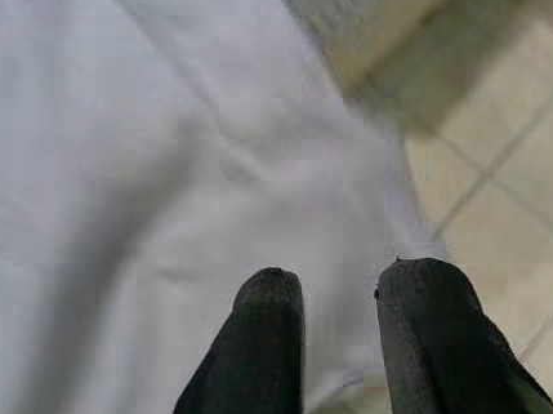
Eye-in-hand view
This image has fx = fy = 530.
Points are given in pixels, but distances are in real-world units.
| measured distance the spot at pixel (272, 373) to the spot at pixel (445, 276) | 1.4in. |
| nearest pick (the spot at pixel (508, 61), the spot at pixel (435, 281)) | The spot at pixel (435, 281). |
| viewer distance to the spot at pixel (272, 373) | 2.5in. |
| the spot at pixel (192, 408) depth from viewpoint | 2.5in. |
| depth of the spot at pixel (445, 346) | 2.6in. |
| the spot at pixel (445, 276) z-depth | 3.2in. |
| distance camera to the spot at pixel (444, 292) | 3.1in. |
